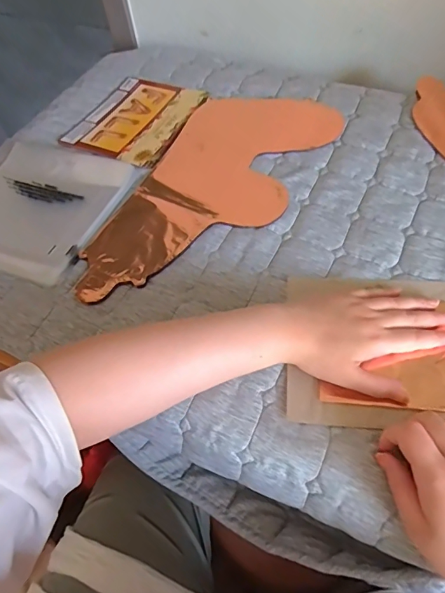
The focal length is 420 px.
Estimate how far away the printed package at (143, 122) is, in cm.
68.0
